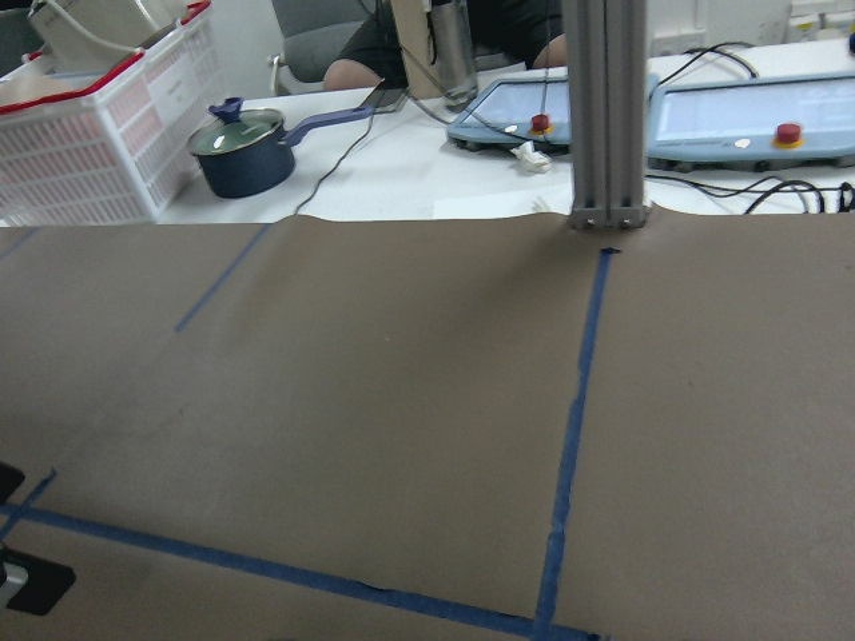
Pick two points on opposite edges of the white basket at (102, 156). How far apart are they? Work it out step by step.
True span ≈ 22.1 cm
Edge pixels: (91, 86), (161, 212)
Span in pixels = √((161 - 91)² + (212 - 86)²) = 144 px
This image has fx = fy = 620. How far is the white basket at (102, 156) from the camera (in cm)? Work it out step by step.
Distance from the camera = focal length · true span / span in pixels = 620 · 22.1 / 144 = 95.2 cm
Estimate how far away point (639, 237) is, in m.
0.569
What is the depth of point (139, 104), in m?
0.997
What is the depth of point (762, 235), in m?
0.536
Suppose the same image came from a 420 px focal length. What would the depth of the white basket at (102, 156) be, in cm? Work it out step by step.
Distance from the camera = focal length · true span / span in pixels = 420 · 22.1 / 144 = 64.5 cm
